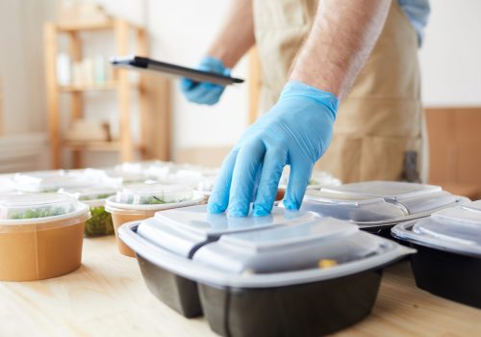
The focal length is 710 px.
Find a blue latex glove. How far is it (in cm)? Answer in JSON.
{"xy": [275, 151], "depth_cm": 78.4}
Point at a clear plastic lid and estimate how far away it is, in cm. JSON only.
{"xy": [271, 257], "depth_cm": 60.5}
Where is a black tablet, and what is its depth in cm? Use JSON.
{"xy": [172, 69], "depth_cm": 104.8}
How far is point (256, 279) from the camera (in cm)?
58.4
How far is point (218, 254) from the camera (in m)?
0.620
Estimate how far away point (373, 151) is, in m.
1.381
